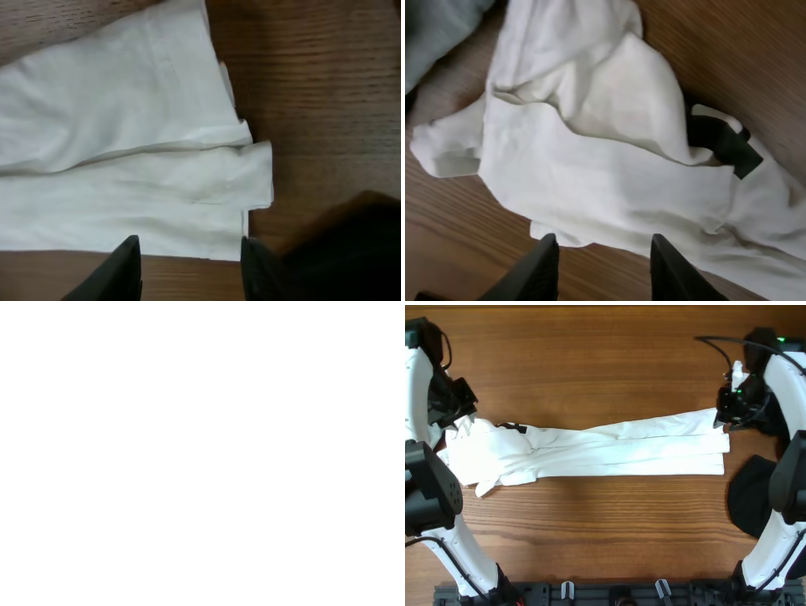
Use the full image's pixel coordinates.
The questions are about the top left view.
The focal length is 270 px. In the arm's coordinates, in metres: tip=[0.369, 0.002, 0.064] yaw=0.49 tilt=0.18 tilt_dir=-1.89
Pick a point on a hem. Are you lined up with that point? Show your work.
Hem: pixel (257, 200)
Going straight down, the gripper lands at: (214, 143)
Offset right in the picture ≈ 0.028 m
Offset up in the picture ≈ -0.034 m
Picture right, in the arm's axes = (cos(yaw), sin(yaw)) = (cos(0.49), sin(0.49)) = (0.882, 0.471)
Picture up, in the arm's axes = (-sin(yaw), cos(yaw)) = (-0.471, 0.882)
Move = offset right × picture right + offset up × picture up = 0.028 × (0.882, 0.471) + (-0.034) × (-0.471, 0.882) = (0.041, -0.017) m
New position = tip + move = (0.369, 0.002) + (0.041, -0.017) = (0.410, -0.015) m
Length of the move = √(0.041² + (-0.017)²) = 0.044 m
Lined up (within 0.02 m)? 0.044 ≥ 0.02, so no
